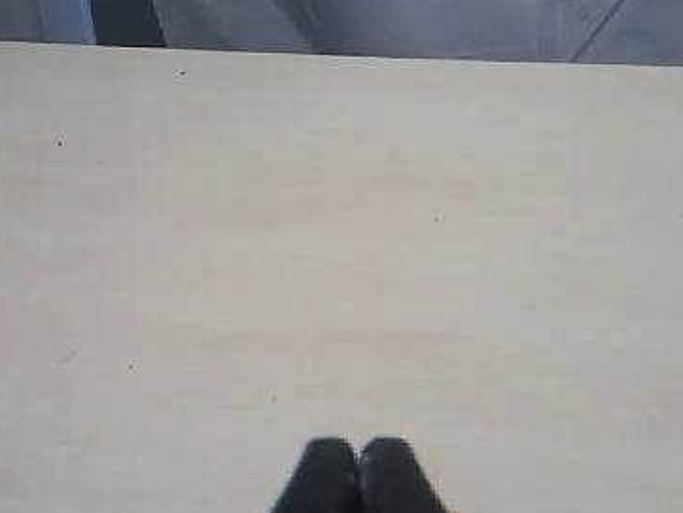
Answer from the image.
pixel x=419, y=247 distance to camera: 47.4 centimeters
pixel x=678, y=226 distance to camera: 49.0 centimeters
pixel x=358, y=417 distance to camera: 37.2 centimeters
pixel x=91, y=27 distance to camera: 110.8 centimeters
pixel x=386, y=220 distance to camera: 49.8 centimeters
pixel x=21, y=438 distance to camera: 36.6 centimeters
